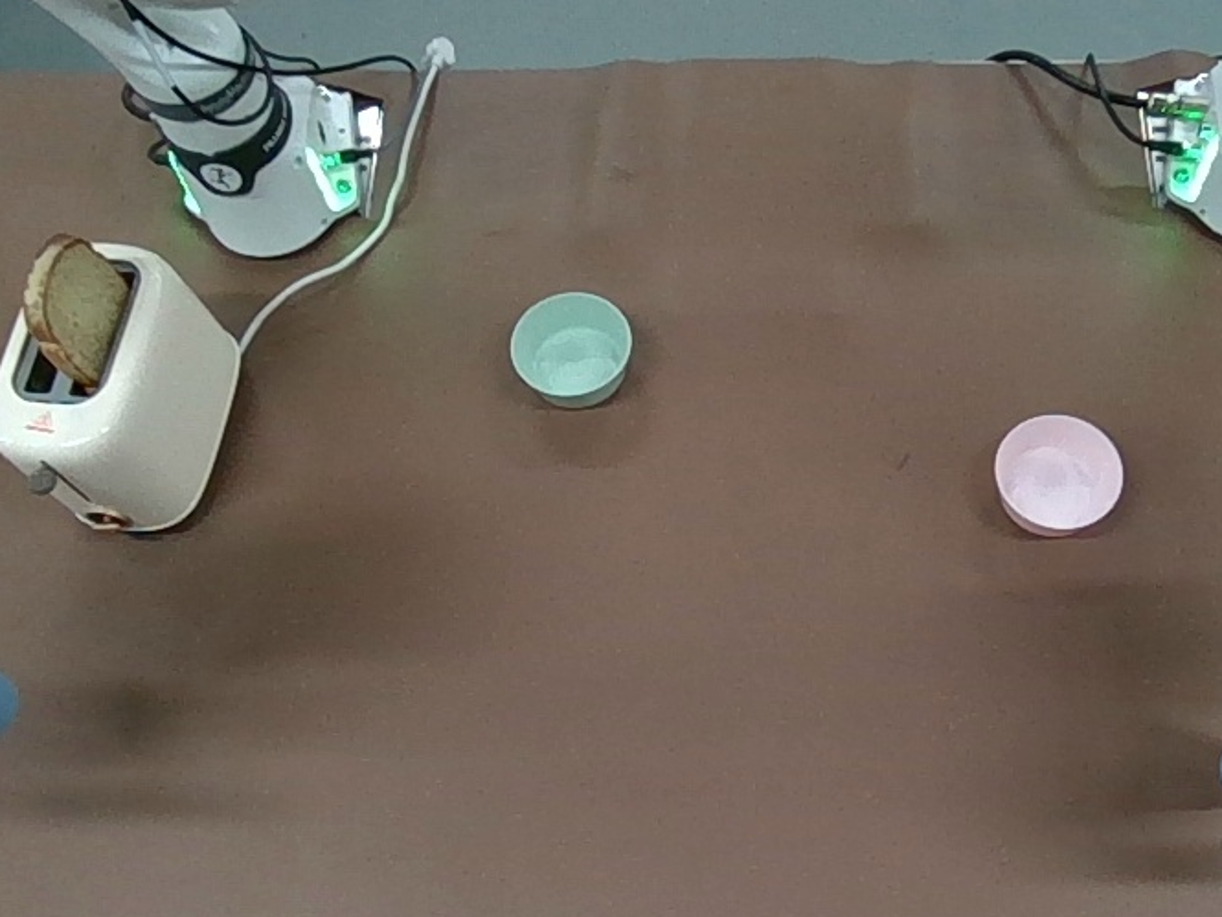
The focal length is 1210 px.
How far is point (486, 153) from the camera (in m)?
1.348
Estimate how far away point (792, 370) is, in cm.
123.8
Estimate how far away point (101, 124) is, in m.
1.369
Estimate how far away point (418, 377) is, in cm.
124.8
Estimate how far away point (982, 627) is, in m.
1.137
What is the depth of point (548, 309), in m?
1.242
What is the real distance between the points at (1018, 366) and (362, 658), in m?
0.710
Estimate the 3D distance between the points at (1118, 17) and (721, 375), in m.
1.755
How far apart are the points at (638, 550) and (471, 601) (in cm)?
16.7
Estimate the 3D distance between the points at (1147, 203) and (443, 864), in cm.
98.9
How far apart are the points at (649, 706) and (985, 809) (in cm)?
31.8
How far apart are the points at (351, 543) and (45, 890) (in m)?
0.407
